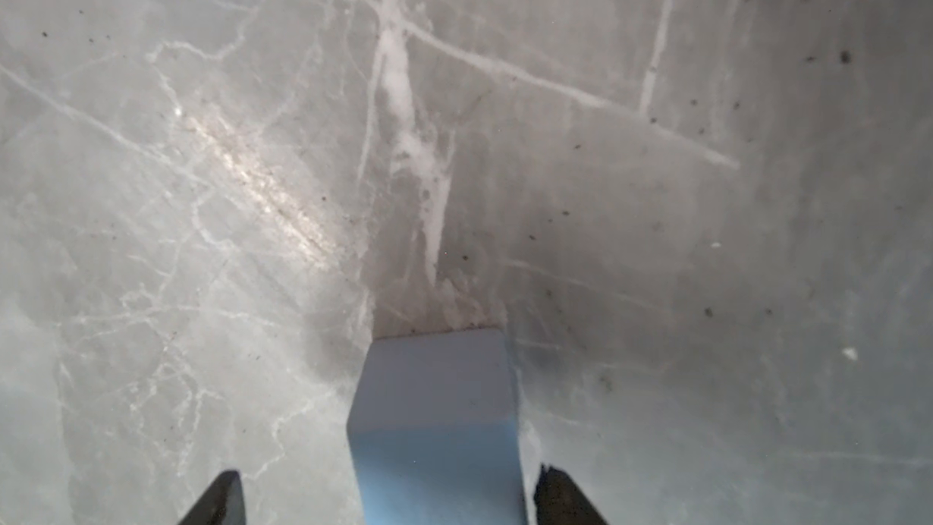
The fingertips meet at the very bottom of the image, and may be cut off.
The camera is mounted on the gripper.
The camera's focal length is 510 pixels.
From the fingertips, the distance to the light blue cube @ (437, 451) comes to 0.6 in.
